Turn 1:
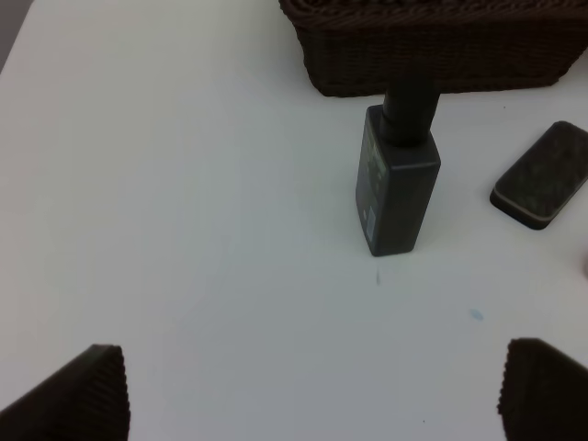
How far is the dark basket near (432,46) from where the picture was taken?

about 46.3cm

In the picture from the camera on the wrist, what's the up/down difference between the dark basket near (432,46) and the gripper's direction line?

2.9cm up

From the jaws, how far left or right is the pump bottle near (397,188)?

5.9cm to the right

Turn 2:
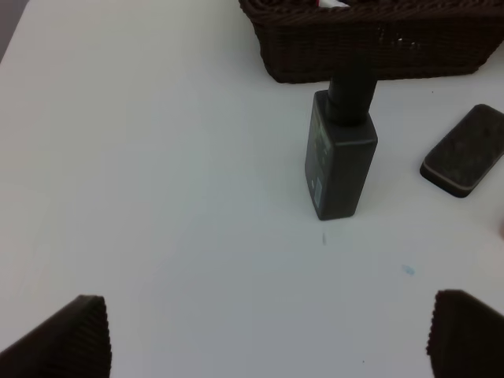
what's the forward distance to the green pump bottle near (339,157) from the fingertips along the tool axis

about 22.3cm

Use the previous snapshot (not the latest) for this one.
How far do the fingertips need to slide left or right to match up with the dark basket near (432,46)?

10.8cm to the right

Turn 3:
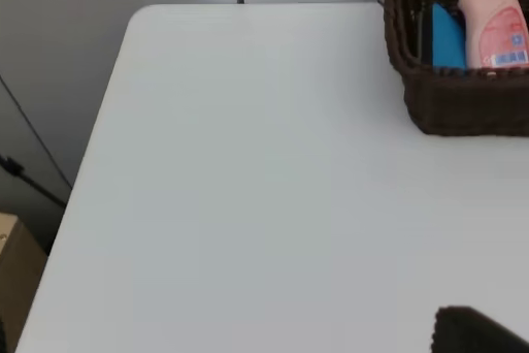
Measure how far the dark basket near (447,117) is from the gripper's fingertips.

about 44.8cm

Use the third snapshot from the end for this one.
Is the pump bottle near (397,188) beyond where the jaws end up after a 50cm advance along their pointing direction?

no

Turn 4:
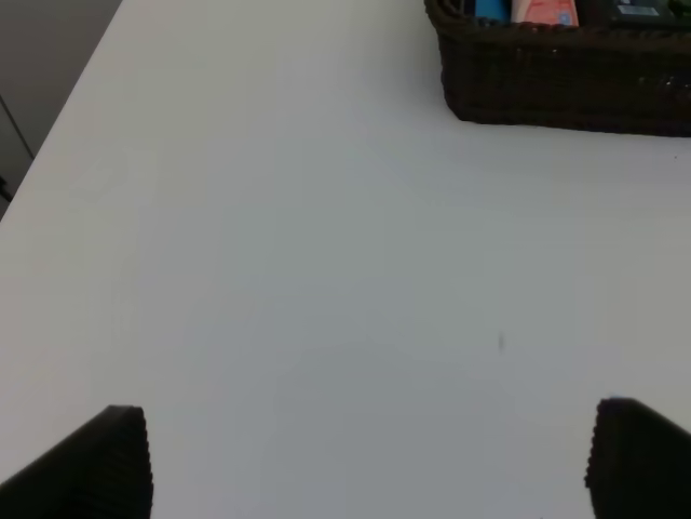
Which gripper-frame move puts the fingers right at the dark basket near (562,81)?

14.6cm to the right / 1.2cm up / 37.4cm forward

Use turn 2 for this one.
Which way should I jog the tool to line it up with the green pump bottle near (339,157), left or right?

right

